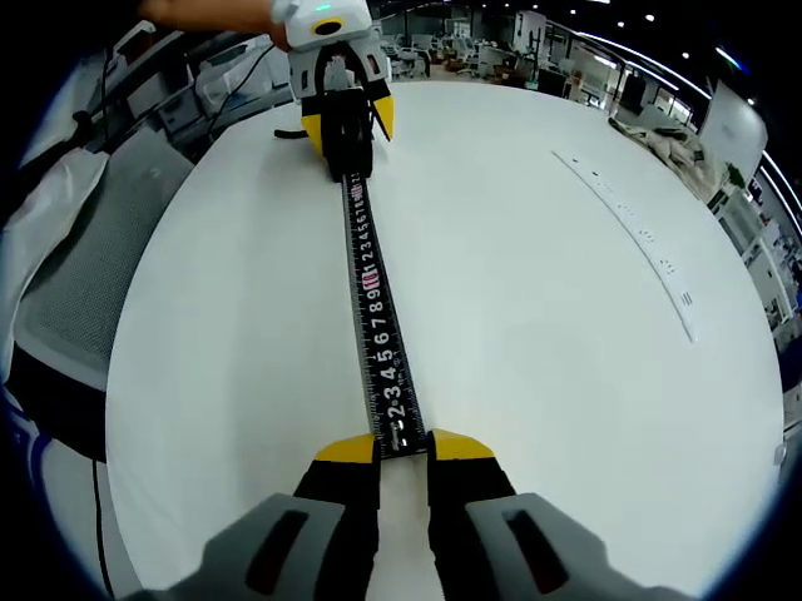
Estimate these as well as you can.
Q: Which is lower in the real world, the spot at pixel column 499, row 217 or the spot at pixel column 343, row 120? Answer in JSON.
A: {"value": "spot at pixel column 499, row 217"}
